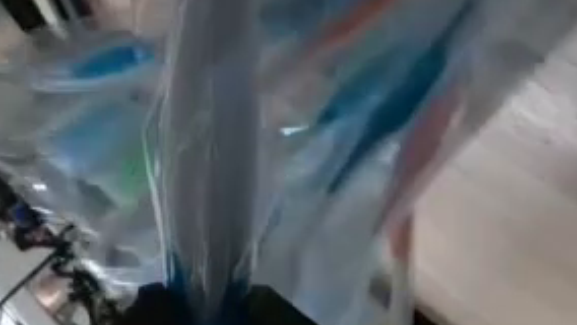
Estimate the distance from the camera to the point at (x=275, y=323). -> Its depth is about 0.087 m.
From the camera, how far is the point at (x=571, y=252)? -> Depth: 0.406 m.
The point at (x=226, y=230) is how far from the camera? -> Maybe 0.091 m.
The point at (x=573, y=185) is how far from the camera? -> The camera is 0.362 m from the point at (x=573, y=185).
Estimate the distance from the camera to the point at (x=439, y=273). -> It's roughly 0.571 m from the lens.
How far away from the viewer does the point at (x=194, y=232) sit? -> Depth: 0.090 m.
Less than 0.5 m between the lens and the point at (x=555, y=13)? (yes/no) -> Yes.
